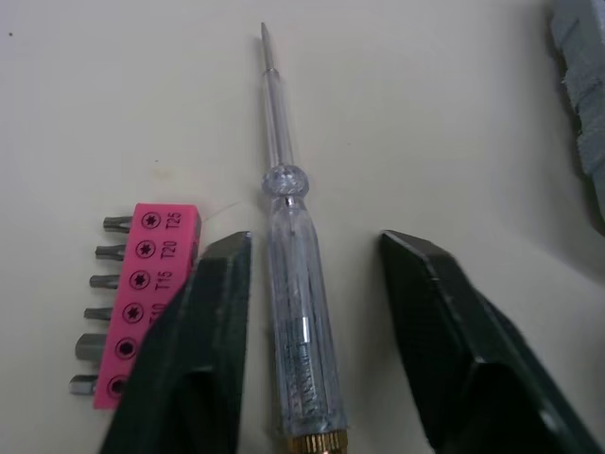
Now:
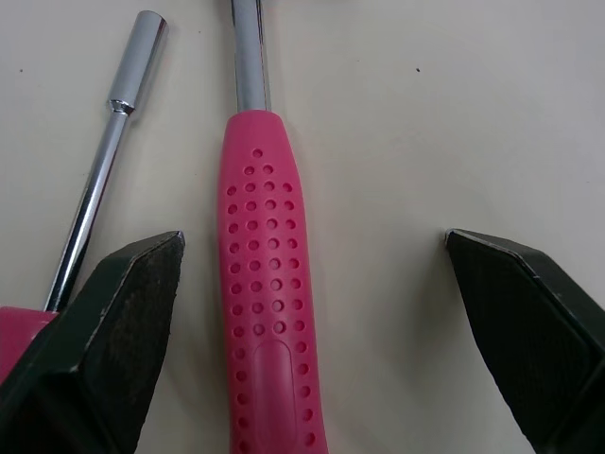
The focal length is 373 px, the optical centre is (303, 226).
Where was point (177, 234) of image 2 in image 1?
on the gripper
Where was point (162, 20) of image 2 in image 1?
out of view
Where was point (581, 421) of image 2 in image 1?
on the gripper
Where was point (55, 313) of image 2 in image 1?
on the gripper
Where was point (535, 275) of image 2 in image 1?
on the gripper
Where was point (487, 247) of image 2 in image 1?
on the gripper
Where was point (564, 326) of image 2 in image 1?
on the gripper
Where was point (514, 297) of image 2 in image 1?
on the gripper
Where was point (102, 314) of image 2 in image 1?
on the gripper
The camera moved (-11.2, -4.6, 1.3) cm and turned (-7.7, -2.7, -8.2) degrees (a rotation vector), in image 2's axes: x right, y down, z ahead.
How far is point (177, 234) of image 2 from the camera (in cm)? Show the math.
Match in image 1: it moves with the camera, so can't triangulate
Estimated depth ≈ 9.3 cm
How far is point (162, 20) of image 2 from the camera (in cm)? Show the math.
Match in image 1: out of view, so can't triangulate
Estimated depth ≈ 10.7 cm
